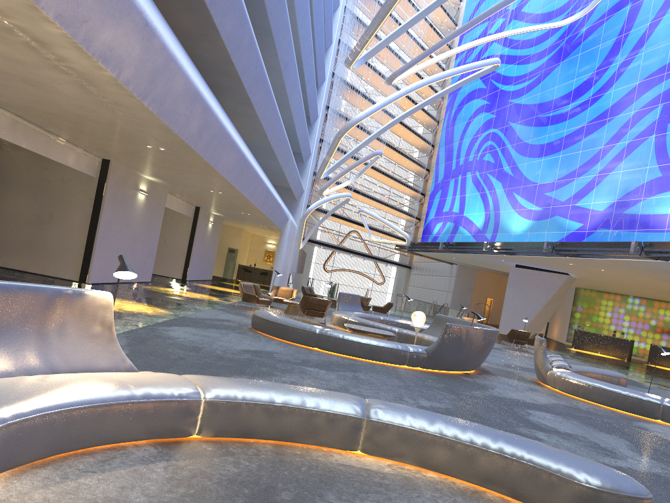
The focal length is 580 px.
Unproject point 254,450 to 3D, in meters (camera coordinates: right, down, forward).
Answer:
(-0.62, 1.39, 4.52)

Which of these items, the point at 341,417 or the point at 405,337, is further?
the point at 405,337

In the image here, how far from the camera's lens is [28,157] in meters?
15.8

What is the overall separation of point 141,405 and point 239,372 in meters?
3.47

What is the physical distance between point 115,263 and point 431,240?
26.4m

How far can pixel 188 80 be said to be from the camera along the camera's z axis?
9.53m

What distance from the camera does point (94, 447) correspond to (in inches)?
155

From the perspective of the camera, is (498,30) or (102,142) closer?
(102,142)

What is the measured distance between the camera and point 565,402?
10.4 meters

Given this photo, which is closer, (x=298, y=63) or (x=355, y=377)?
(x=355, y=377)

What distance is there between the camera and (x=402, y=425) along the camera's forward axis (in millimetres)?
4773

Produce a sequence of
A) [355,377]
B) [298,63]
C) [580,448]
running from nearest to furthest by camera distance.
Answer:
[580,448]
[355,377]
[298,63]

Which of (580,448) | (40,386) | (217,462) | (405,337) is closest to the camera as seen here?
(40,386)

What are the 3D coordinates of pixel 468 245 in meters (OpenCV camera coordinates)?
(7.43, -1.41, 32.19)

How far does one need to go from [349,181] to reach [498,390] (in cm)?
2260

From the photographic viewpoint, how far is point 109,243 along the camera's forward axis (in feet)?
54.9

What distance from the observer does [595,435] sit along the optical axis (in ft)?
25.5

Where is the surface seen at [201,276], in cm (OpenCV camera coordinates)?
(-674, 24, 2923)

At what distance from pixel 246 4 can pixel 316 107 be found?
1885 cm

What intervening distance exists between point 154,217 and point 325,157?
914 cm

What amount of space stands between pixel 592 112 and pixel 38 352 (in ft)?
91.5

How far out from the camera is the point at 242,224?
3387 cm

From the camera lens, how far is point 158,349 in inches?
316
